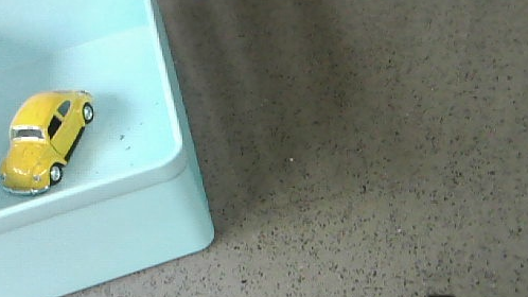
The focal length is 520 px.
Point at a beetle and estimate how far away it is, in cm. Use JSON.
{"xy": [47, 142], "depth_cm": 41.5}
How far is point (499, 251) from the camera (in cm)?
33.0
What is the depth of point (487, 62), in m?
0.43
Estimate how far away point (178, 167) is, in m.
0.28
